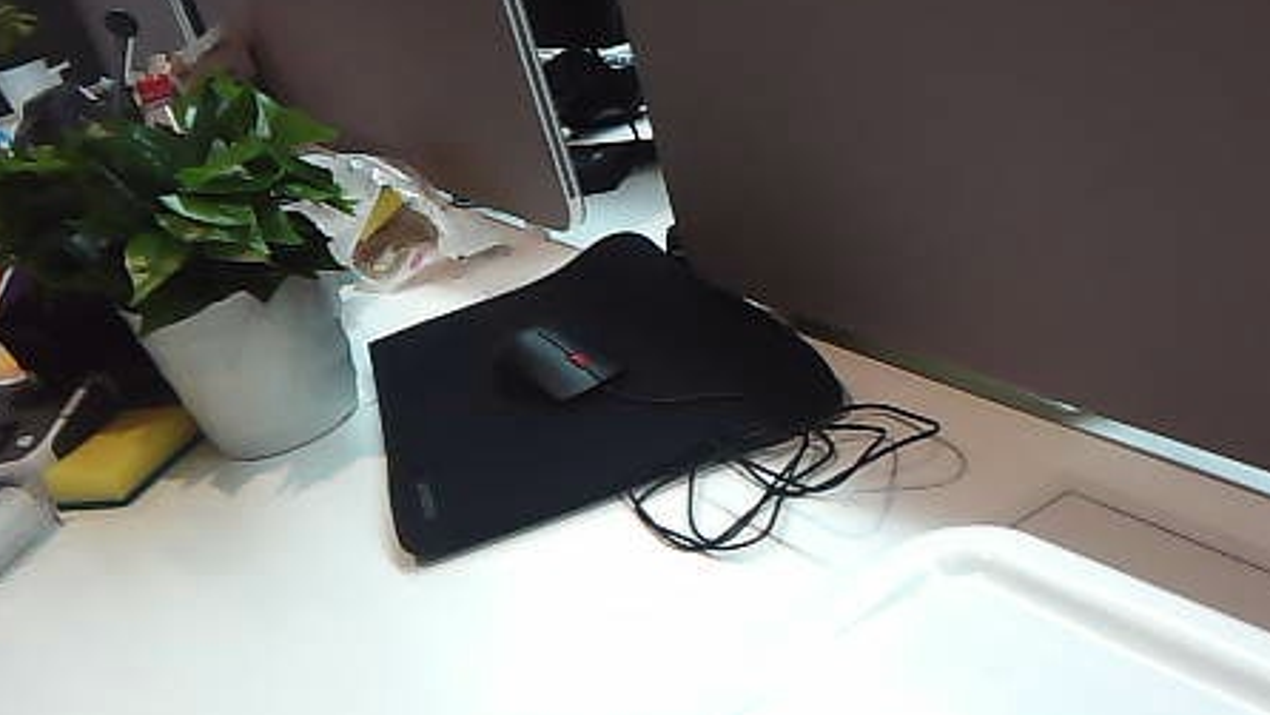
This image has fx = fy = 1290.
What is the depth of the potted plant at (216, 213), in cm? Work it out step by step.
Actual size ≈ 18.0 cm
Opposite edges: (136, 328), (290, 108)
Size in the image = √((290 - 136)² + (328 - 108)²) = 269 px
Distance from the camera = focal length × actual size / size in the image = 1290 × 18.0 / 269 = 86.3 cm
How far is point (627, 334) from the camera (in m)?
0.919
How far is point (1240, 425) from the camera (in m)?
0.598
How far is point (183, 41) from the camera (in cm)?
213.0
